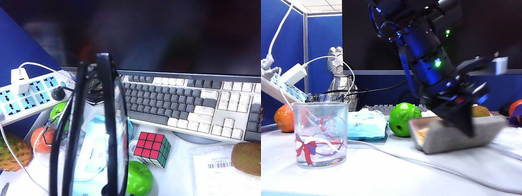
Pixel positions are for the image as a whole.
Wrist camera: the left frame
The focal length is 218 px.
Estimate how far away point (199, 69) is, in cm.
33.5
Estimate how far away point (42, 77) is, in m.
0.67
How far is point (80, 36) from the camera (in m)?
0.37
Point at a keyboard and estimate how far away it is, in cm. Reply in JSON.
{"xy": [209, 108], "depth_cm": 47.1}
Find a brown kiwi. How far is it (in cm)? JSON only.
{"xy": [253, 159], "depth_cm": 37.3}
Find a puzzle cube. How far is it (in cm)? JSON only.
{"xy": [151, 149], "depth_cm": 46.2}
